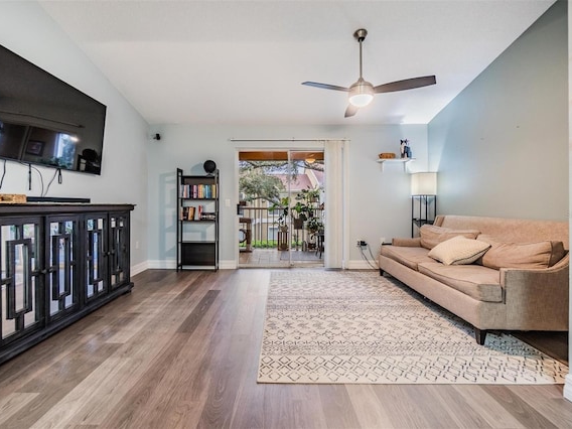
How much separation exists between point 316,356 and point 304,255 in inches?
172

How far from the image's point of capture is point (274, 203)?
6705 mm

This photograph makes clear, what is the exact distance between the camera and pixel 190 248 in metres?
4.76

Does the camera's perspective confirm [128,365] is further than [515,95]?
No

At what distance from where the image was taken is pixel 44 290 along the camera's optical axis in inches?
80.0

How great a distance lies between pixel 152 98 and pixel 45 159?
6.59ft

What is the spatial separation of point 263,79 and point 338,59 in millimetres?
1003

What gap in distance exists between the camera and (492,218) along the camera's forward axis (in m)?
3.27

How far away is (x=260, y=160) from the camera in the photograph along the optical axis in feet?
21.9

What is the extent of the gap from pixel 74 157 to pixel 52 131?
0.36m

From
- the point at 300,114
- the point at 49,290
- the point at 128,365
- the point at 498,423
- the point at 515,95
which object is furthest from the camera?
the point at 300,114

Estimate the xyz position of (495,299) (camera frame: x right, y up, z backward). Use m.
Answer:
(1.51, -0.61, -2.04)

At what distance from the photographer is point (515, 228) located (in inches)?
111

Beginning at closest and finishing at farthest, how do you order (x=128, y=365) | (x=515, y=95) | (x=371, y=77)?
(x=128, y=365)
(x=515, y=95)
(x=371, y=77)

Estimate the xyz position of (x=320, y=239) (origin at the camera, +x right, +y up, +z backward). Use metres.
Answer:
(0.77, -0.55, -6.25)

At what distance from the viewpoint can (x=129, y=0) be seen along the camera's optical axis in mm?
2531

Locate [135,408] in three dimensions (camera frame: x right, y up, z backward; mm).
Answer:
(-758, -973, -1368)

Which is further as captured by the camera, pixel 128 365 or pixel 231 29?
pixel 231 29

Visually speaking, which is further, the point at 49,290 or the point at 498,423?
the point at 49,290

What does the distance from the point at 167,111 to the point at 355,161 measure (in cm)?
326

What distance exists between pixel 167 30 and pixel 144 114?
6.49 feet

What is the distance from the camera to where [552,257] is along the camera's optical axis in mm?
2073

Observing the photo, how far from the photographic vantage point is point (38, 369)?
169 centimetres
